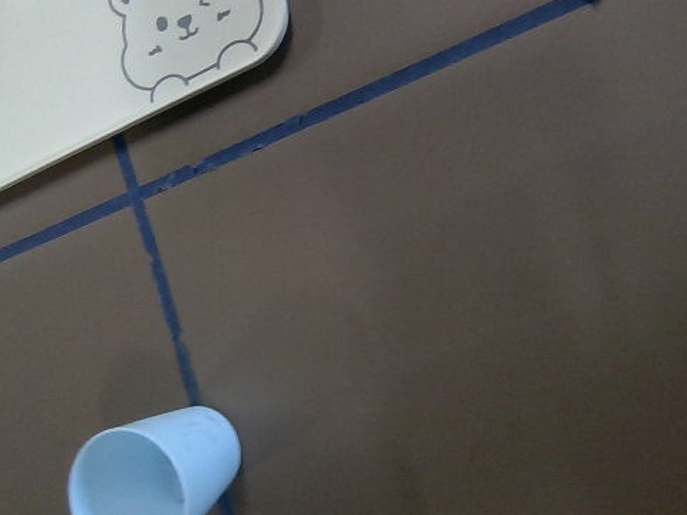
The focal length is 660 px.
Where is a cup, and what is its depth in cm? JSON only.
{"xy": [148, 476], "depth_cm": 41.7}
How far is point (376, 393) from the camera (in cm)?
40.3
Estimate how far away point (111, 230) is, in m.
0.468
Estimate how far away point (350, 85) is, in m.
0.413
